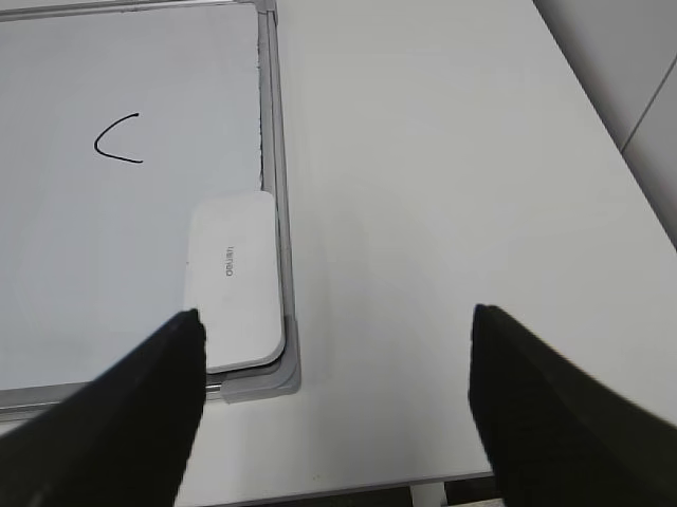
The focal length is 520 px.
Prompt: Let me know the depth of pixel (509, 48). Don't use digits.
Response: Fifty-two centimetres

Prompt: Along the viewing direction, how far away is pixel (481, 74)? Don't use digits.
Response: Fifty centimetres

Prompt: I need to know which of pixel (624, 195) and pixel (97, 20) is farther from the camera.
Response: Pixel (97, 20)

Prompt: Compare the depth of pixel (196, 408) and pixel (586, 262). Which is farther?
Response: Pixel (586, 262)

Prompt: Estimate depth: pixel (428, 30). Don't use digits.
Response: Fifty-four centimetres

